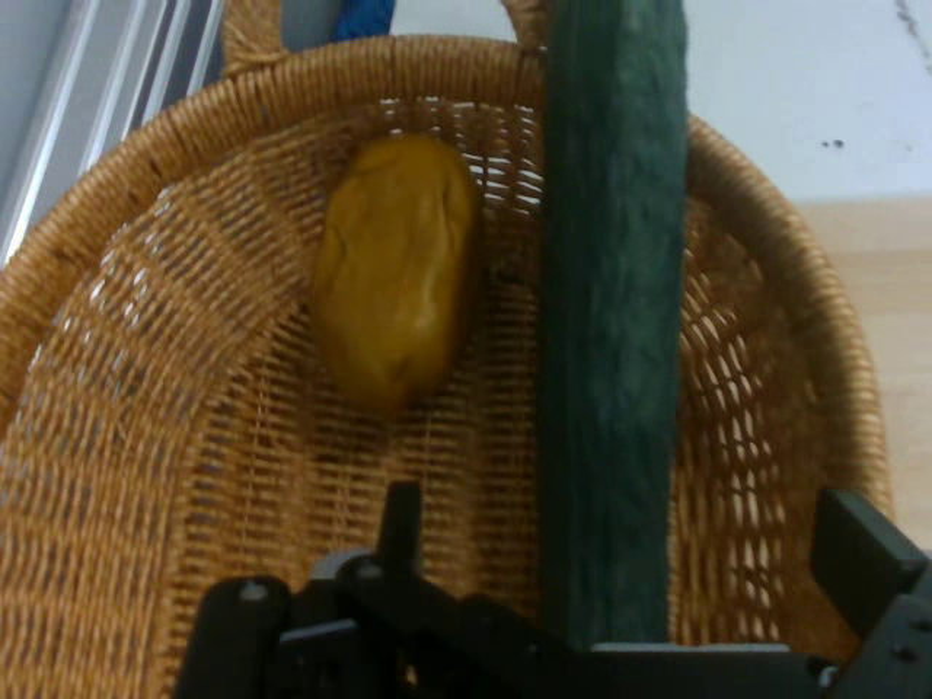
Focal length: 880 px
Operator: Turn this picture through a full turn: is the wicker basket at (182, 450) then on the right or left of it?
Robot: left
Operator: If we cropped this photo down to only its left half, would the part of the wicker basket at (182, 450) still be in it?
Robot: yes
